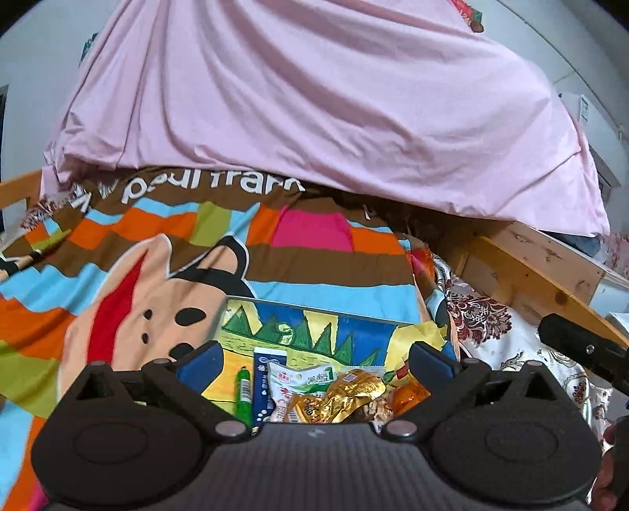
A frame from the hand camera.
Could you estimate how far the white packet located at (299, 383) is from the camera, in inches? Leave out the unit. 13.8
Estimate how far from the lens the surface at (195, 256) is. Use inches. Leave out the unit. 16.7
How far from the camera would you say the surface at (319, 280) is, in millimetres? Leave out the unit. 487
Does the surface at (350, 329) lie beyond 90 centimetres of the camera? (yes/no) no
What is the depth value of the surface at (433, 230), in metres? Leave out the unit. 0.795
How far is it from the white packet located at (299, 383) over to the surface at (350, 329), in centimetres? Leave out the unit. 12.6
